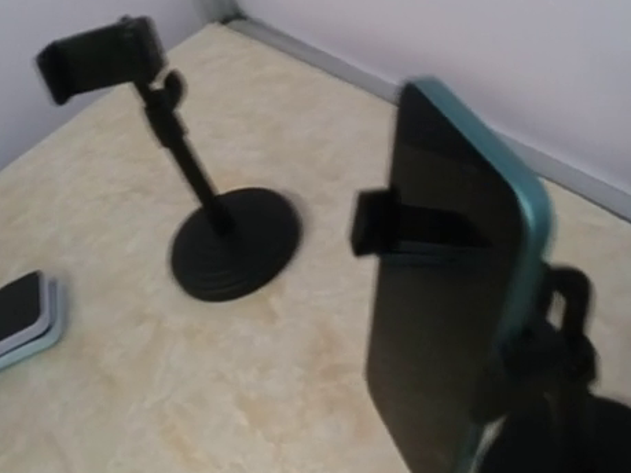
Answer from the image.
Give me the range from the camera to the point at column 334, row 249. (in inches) 21 in
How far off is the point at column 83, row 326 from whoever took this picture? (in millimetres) 572 mm
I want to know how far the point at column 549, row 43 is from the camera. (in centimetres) 47 cm
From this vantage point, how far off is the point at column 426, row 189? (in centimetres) 20 cm
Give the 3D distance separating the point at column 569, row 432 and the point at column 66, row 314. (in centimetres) 44 cm
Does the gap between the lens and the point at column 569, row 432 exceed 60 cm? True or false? false
